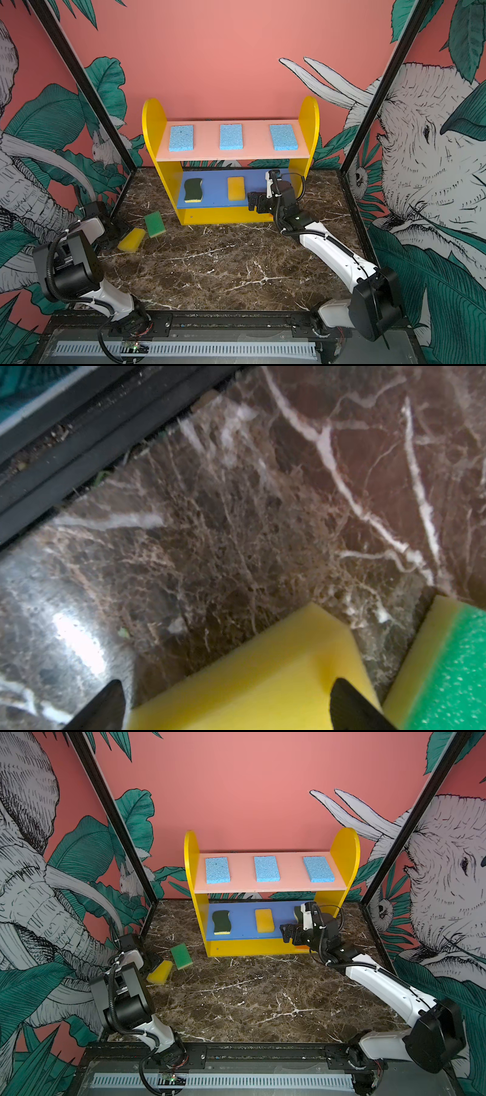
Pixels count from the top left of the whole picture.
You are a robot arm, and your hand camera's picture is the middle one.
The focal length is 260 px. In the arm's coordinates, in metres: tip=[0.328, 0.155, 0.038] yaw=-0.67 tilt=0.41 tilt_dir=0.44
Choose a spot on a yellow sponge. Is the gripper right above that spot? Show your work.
Yellow sponge: at (243, 701)
Going straight down, the gripper lands at: (222, 690)
Gap right in the image ≈ 0.007 m
Gap up in the image ≈ -0.002 m
Image right, in the arm's axes = (cos(yaw), sin(yaw)) = (cos(-0.67), sin(-0.67)) = (0.784, -0.621)
Image up, in the arm's axes = (-sin(yaw), cos(yaw)) = (0.621, 0.784)
Move = gap right × image right + gap up × image up = 0.007 × (0.784, -0.621) + (-0.002) × (0.621, 0.784) = (0.004, -0.006) m
Target = tip + move = (0.328, 0.155) + (0.004, -0.006) = (0.332, 0.149) m
Length of the move = √(0.004² + (-0.006)²) = 0.007 m
Lined up (within 0.02 m)? 0.007 < 0.02, so yes
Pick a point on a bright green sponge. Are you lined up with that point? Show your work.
Bright green sponge: at (475, 682)
Going straight down, the gripper lands at: (222, 690)
Gap right in the image ≈ 0.124 m
Gap up in the image ≈ -0.014 m, after correcting for the viewing angle (in raw pixels, the point is above the landing spot)
Image right, in the arm's axes = (cos(yaw), sin(yaw)) = (cos(-0.67), sin(-0.67)) = (0.784, -0.621)
Image up, in the arm's axes = (-sin(yaw), cos(yaw)) = (0.621, 0.784)
Move = gap right × image right + gap up × image up = 0.124 × (0.784, -0.621) + (-0.014) × (0.621, 0.784) = (0.089, -0.088) m
Target = tip + move = (0.328, 0.155) + (0.089, -0.088) = (0.417, 0.067) m
Length of the move = √(0.089² + (-0.088)²) = 0.125 m
Lined up (within 0.02 m)? 0.125 ≥ 0.02, so no
